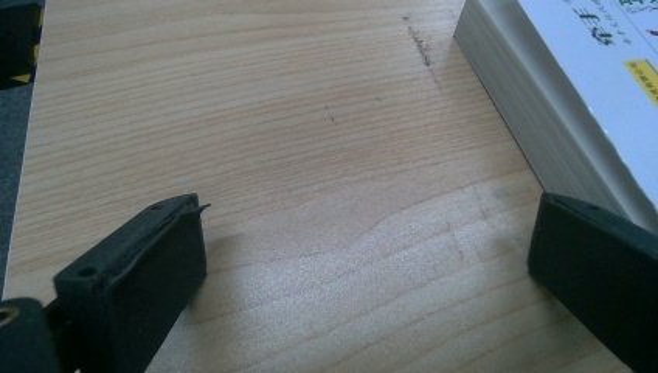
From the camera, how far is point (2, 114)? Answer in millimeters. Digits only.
851
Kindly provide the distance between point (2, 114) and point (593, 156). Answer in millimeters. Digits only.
1193
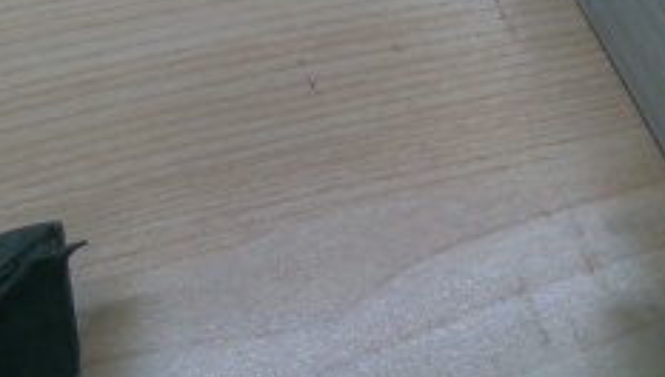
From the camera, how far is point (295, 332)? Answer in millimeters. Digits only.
98
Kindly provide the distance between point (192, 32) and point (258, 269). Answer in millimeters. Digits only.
53
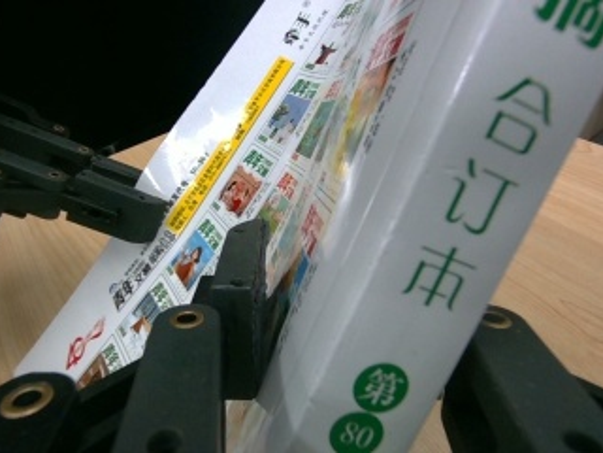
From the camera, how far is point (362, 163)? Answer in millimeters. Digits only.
65
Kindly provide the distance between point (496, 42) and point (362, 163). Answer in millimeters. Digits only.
24
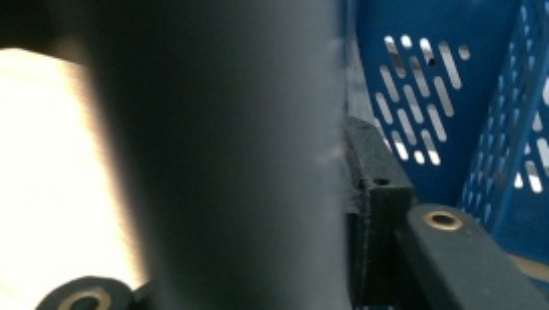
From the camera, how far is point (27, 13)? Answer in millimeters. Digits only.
1437
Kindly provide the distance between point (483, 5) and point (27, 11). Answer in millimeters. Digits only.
1588
